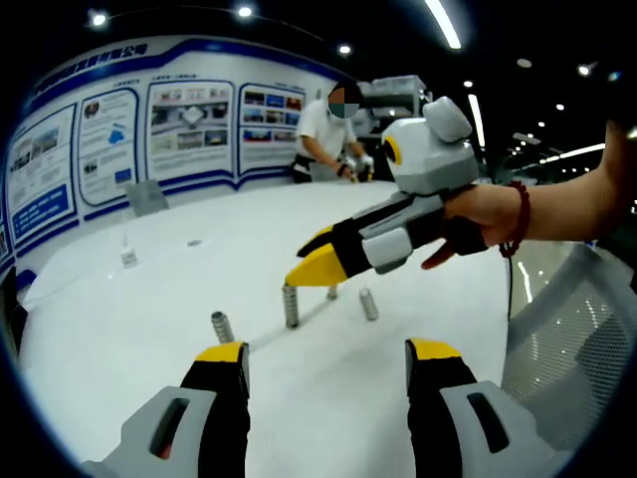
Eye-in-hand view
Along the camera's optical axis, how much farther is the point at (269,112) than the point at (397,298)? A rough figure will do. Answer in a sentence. Along the optical axis, the point at (269,112) lies beyond the point at (397,298) by 6 ft.
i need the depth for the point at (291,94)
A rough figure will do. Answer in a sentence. By my estimate, the point at (291,94) is 7 ft from the camera.
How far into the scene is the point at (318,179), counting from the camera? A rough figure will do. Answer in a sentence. The photo places the point at (318,179) at a depth of 5 ft.
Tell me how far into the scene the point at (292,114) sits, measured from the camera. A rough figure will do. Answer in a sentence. The range from the camera to the point at (292,114) is 8 ft.
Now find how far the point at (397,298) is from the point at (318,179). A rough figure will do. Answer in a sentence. A straight line from the point at (318,179) to the point at (397,298) would be 4 ft long.
